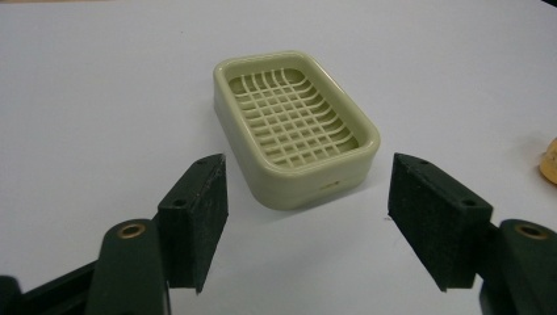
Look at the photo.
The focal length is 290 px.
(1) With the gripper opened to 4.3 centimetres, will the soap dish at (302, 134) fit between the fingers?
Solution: No.
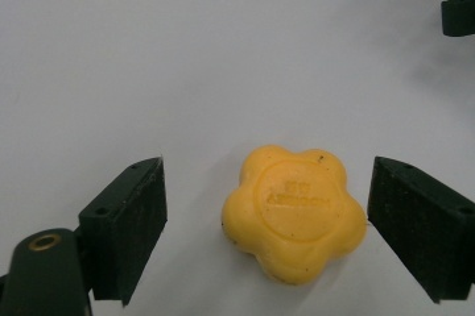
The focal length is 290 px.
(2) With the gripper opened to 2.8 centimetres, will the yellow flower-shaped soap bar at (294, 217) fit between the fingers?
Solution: No.
